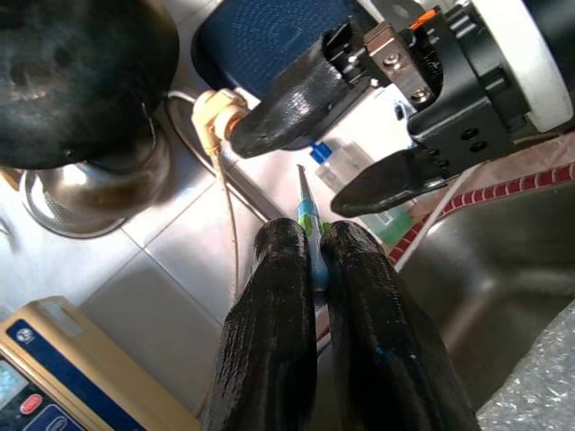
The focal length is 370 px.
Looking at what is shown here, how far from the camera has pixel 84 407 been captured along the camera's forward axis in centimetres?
35.4

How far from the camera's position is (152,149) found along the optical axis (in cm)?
47.8

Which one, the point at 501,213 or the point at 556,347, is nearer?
the point at 556,347

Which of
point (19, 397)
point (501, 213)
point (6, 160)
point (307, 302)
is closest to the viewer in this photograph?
point (307, 302)

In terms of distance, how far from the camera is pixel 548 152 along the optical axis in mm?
409

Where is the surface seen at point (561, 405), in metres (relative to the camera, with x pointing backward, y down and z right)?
(-0.155, 0.082, 0.118)

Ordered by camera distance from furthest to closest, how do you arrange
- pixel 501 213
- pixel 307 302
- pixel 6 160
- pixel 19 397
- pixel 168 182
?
pixel 168 182
pixel 501 213
pixel 6 160
pixel 19 397
pixel 307 302

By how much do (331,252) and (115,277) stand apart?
0.530 m

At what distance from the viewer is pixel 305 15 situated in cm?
57.6

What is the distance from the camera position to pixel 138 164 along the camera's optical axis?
1.548ft

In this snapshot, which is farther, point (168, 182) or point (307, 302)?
point (168, 182)

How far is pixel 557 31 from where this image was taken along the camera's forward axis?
0.096 metres

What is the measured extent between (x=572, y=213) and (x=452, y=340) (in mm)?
233

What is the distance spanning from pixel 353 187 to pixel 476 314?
0.428 m

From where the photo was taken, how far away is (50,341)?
0.361 meters

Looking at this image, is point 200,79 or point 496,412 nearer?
point 496,412

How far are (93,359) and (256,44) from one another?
0.488 metres

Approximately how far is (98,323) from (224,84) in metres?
0.409

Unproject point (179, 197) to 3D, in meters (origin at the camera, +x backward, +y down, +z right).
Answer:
(-0.577, -0.028, -0.174)

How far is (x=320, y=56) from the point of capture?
128mm

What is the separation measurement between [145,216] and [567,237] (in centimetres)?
55.9

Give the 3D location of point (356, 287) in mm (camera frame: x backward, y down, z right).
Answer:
(-68, 14, 13)

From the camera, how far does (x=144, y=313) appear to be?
53.3 cm
